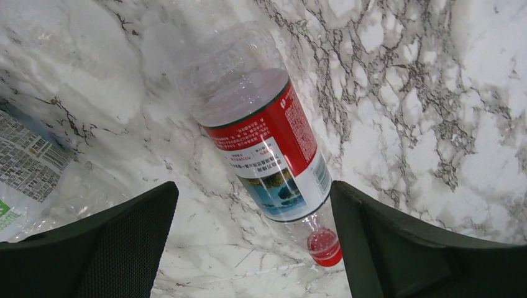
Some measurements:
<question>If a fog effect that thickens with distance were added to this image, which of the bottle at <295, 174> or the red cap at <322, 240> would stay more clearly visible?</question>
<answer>The bottle.</answer>
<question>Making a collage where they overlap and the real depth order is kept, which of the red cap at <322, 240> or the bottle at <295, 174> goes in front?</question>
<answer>The bottle.</answer>
